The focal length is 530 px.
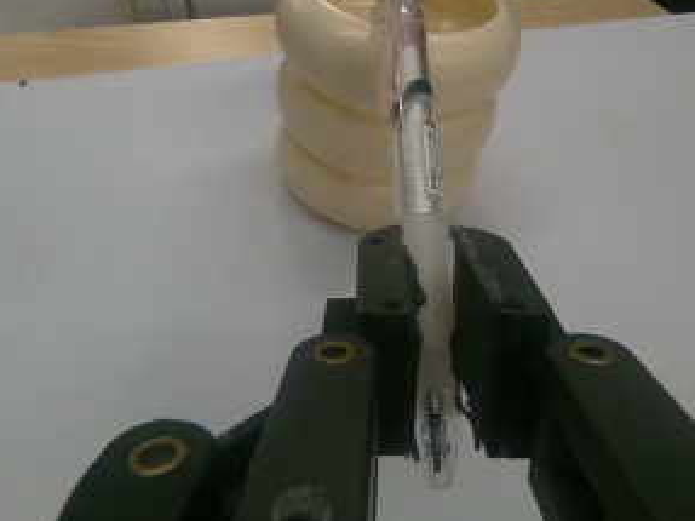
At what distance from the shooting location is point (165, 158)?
27.9 cm

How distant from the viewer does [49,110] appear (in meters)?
0.297

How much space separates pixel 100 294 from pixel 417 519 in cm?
15.1

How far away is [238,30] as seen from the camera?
418mm

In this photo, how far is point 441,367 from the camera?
93 mm

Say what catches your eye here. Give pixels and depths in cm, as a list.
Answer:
- pen (415, 132): 12.0 cm
- cup (347, 119): 20.9 cm

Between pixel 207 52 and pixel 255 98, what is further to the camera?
pixel 207 52

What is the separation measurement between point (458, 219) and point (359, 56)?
10.8 cm

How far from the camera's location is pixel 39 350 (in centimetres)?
20.0

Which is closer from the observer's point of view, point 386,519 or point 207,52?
point 386,519

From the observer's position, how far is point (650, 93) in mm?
382

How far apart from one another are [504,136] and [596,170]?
0.193ft

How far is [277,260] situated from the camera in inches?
9.42

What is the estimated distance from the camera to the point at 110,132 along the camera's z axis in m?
0.290

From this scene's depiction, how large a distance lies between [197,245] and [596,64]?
34.5 centimetres

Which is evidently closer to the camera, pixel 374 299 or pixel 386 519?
pixel 374 299

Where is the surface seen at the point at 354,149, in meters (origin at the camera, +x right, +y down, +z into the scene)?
(0.003, -0.046, 0.216)

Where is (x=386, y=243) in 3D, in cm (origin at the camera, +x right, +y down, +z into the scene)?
(0.8, -0.3, 10.6)
